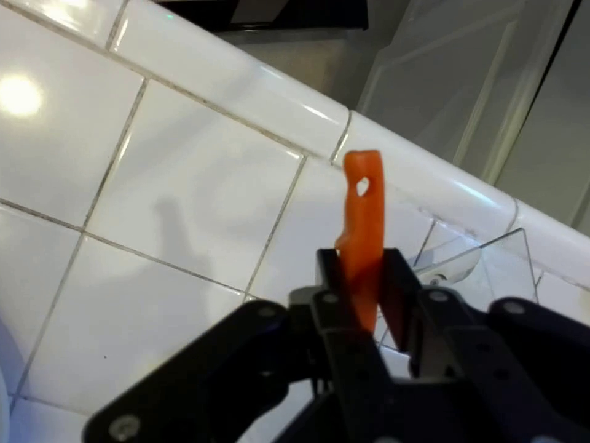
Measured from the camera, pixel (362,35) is 120 centimeters away.
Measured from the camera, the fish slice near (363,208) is 16 centimeters away.
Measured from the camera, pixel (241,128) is 29 centimeters away.
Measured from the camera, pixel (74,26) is 26 centimeters away.
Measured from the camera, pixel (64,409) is 28 centimeters away.
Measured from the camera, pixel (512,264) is 36 centimeters away.
